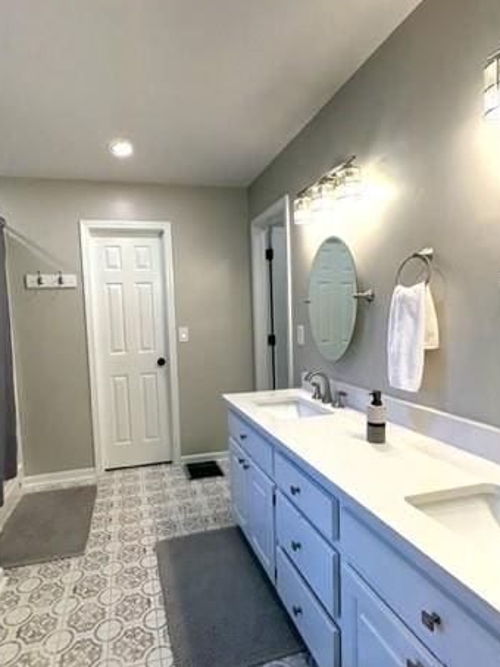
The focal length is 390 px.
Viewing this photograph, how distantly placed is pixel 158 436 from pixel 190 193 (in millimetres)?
2150

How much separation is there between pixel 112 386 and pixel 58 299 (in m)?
0.85

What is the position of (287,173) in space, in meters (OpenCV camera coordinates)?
(0.24, -1.09, 2.73)

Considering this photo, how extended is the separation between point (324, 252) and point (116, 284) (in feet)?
6.01

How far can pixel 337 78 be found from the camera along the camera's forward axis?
1.97 meters

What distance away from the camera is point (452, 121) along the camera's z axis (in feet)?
4.76

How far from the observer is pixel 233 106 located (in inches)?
85.1

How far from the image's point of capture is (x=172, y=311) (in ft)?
11.0

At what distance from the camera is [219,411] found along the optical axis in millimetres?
3554

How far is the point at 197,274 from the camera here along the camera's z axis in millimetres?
3421

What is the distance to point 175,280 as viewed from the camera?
335 cm

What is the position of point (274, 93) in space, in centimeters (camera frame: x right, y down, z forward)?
(11, -123, 207)

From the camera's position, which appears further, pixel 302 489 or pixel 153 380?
pixel 153 380

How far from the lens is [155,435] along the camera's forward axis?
3455 mm

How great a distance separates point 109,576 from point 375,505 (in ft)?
5.34

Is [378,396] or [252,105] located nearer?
[378,396]

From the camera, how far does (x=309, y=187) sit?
224 cm

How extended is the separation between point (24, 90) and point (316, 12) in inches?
54.5

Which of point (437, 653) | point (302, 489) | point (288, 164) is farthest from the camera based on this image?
point (288, 164)

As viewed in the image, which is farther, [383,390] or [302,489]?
[383,390]

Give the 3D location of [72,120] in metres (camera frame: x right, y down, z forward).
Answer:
(-1.00, -1.19, 2.15)

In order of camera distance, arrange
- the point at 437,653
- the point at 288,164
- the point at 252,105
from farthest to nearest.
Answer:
the point at 288,164
the point at 252,105
the point at 437,653

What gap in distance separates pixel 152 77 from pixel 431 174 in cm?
132
